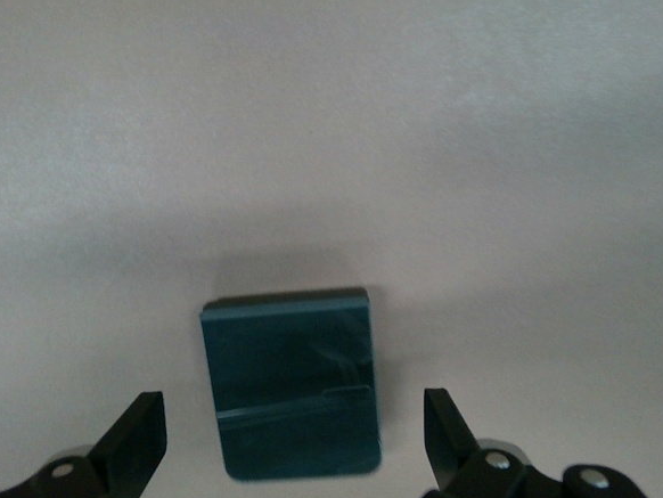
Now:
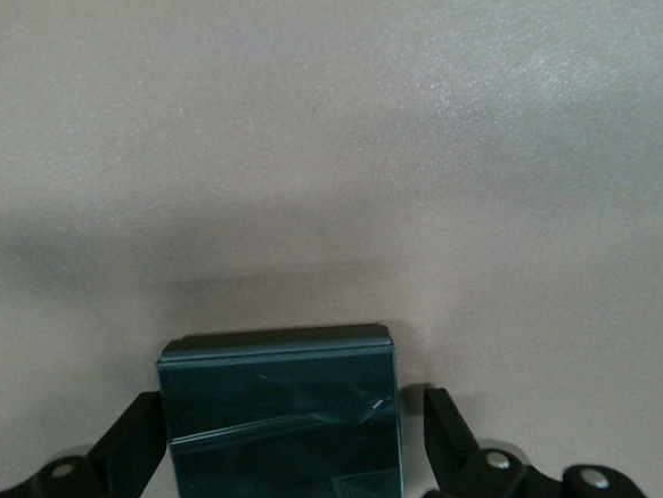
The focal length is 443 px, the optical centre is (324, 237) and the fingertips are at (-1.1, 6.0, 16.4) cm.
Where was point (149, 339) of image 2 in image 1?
[191, 301]
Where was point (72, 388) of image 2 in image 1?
[126, 343]
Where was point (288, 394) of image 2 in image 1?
[295, 340]
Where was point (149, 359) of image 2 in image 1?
[192, 316]
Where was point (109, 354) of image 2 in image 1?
[160, 314]
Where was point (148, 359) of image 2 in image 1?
[191, 316]
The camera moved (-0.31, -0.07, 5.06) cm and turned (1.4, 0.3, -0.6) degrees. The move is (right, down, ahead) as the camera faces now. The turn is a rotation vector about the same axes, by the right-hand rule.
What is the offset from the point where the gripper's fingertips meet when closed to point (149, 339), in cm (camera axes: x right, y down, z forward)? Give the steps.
Same point in image 1: (191, 301)
Lens distortion: small
Corrected for the turn = (191, 301) rotated by (-1.4, -0.3, 0.6) degrees = (187, 311)
Shift in x = 187 - 149 = 38 px
Pixels from centre = 187 - 324 = -137 px
Depth = (focal length · move right - pixels from centre · move ahead) / shift = (443 · (-0.31) - (-137) · 5.06) / 38 = (-137.33 - (-693.22)) / 38 = 555.89 / 38 = 14.6 cm
Right of the camera = (x - centre x) · depth / focal length = (149 - 324) · 14.6 / 443 = -5.8 cm
Down from the camera = (y - centre y) · depth / focal length = (339 - 237) · 14.6 / 443 = 3.4 cm
Offset = (right, down, depth) - fingertips = (-5.8, 3.4, 14.6) - (-1.1, 6.0, 16.4) = (-4.7, -2.6, -1.8) cm
Between the fingers? no
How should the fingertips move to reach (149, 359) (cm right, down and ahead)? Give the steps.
Same point in image 1: (192, 316)
Lens distortion: small
Corrected for the turn = (192, 316) rotated by (-1.4, -0.3, 0.6) degrees = (188, 326)
Shift in x = 188 - 149 = 39 px
Pixels from centre = 188 - 324 = -136 px
Depth = (focal length · move right - pixels from centre · move ahead) / shift = (443 · (-0.31) - (-136) · 5.06) / 39 = (-137.33 - (-688.16)) / 39 = 550.83 / 39 = 14.1 cm
Right of the camera = (x - centre x) · depth / focal length = (149 - 324) · 14.1 / 443 = -5.6 cm
Down from the camera = (y - centre y) · depth / focal length = (359 - 237) · 14.1 / 443 = 3.9 cm
Offset = (right, down, depth) - fingertips = (-5.6, 3.9, 14.1) - (-1.1, 6.0, 16.4) = (-4.5, -2.1, -2.3) cm
Between the fingers? no
